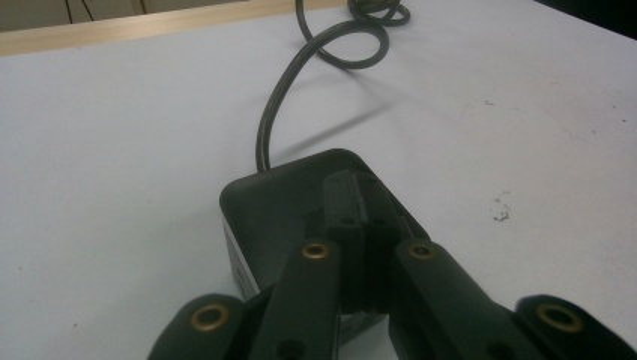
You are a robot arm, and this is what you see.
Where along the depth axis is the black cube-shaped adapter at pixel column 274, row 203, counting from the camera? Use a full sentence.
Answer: The depth at the black cube-shaped adapter at pixel column 274, row 203 is 113 mm.
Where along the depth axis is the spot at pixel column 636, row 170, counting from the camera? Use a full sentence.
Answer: The depth at the spot at pixel column 636, row 170 is 245 mm.
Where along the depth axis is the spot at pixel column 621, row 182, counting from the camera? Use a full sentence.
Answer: The depth at the spot at pixel column 621, row 182 is 234 mm.
